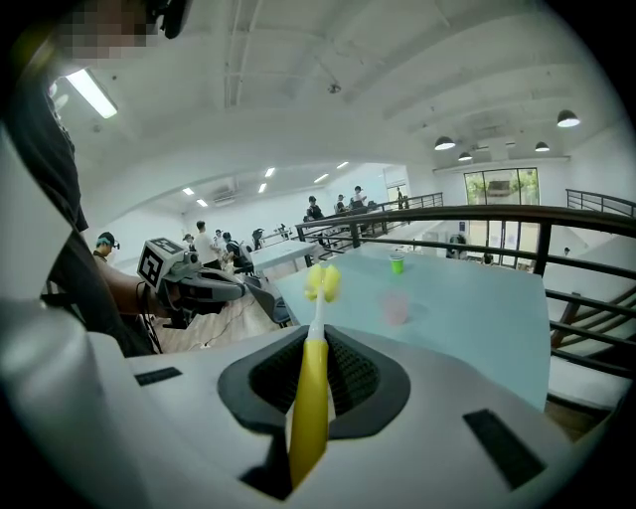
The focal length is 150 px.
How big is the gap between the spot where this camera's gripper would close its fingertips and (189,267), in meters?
0.250

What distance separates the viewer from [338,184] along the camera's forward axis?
552.8 cm

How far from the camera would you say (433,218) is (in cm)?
75.9

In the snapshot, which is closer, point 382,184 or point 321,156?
point 321,156

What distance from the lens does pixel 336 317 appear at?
20.33 inches

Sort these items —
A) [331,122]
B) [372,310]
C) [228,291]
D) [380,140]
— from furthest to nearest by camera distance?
[380,140] > [331,122] > [372,310] > [228,291]

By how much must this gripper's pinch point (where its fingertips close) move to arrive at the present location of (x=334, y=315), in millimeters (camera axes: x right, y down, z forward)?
(75, 181, 424)

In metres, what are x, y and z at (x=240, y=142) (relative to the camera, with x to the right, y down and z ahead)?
(-1.299, -1.907, 2.080)

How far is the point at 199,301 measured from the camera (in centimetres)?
20.2

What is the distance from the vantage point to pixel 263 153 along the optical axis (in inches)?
92.47

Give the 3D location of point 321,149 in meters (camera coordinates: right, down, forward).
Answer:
(0.117, -2.263, 2.895)

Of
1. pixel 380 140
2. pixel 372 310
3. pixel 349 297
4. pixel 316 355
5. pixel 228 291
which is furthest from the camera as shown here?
pixel 380 140

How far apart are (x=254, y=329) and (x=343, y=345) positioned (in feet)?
6.683

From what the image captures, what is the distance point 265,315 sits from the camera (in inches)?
77.41

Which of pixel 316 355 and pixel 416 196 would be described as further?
pixel 416 196

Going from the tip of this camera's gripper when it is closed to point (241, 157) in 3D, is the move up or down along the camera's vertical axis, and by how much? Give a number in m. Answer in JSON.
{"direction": "up", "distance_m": 1.699}

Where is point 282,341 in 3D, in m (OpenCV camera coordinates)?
(-0.020, 0.053, 0.081)

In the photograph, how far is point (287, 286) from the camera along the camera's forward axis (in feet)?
2.825

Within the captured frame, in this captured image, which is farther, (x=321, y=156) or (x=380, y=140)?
(x=380, y=140)

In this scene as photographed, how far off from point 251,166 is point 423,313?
2.973 metres

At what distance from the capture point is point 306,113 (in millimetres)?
2419

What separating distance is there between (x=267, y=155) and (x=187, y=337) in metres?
3.312

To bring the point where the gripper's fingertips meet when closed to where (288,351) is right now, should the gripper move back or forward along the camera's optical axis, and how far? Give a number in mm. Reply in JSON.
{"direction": "back", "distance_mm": 31}

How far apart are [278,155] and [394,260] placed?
2849 mm

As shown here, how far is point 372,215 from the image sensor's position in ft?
3.980

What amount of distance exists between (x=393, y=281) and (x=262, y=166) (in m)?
2.800
